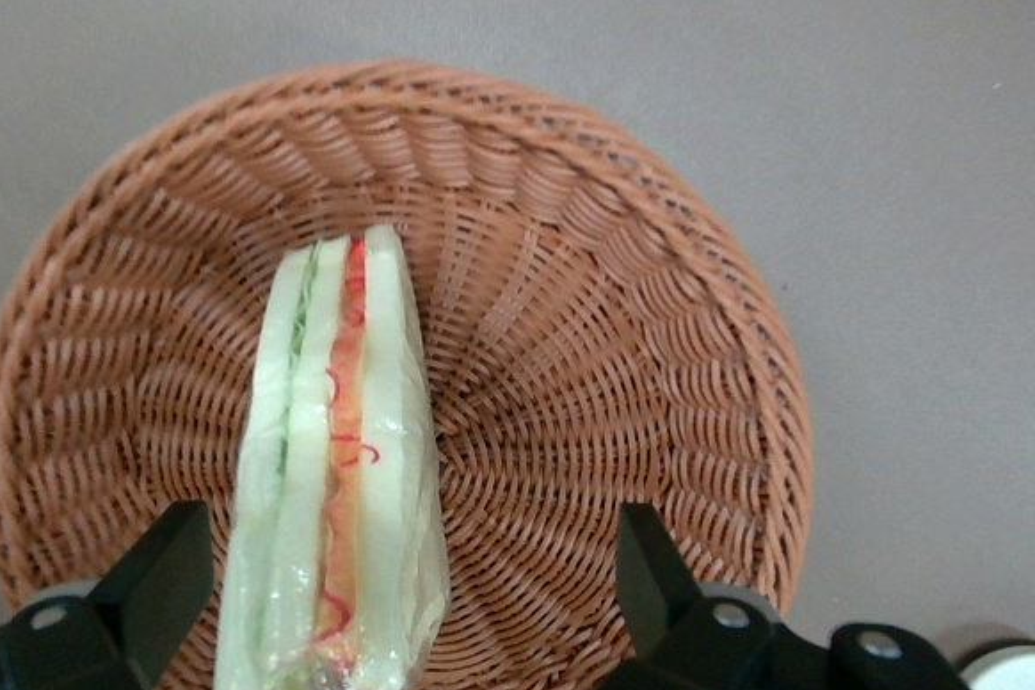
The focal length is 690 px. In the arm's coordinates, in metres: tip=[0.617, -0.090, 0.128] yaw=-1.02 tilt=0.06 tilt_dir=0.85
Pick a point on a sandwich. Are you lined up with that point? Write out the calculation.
Sandwich: pixel (331, 470)
Where the gripper would land: (435, 434)
Error right in the image ≈ -0.028 m
Error up in the image ≈ -0.002 m
Image right, in the arm's axes = (cos(yaw), sin(yaw)) = (cos(-1.02), sin(-1.02)) = (0.523, -0.852)
Image up, in the arm's axes = (-sin(yaw), cos(yaw)) = (0.852, 0.523)
Move = error right × image right + error up × image up = -0.028 × (0.523, -0.852) + (-0.002) × (0.852, 0.523) = (-0.016, 0.023) m
Goal = tip + move = (0.617, -0.090) + (-0.016, 0.023) = (0.601, -0.067) m
Distance to move = √((-0.016)² + 0.023²) = 0.028 m
Lined up (within 0.02 m)? 0.028 ≥ 0.02, so no
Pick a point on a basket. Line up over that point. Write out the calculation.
Basket: pixel (644, 299)
Where the gripper would land: (435, 434)
Error right in the image ≈ 0.077 m
Error up in the image ≈ 0.038 m
Image right, in the arm's axes = (cos(yaw), sin(yaw)) = (cos(-1.02), sin(-1.02)) = (0.523, -0.852)
Image up, in the arm's axes = (-sin(yaw), cos(yaw)) = (0.852, 0.523)
Move = error right × image right + error up × image up = 0.077 × (0.523, -0.852) + 0.038 × (0.852, 0.523) = (0.073, -0.046) m
Goal = tip + move = (0.617, -0.090) + (0.073, -0.046) = (0.690, -0.136) m
Distance to move = √(0.073² + (-0.046)²) = 0.086 m
Lined up before the move (within 0.02 m)? 0.086 ≥ 0.02, so no
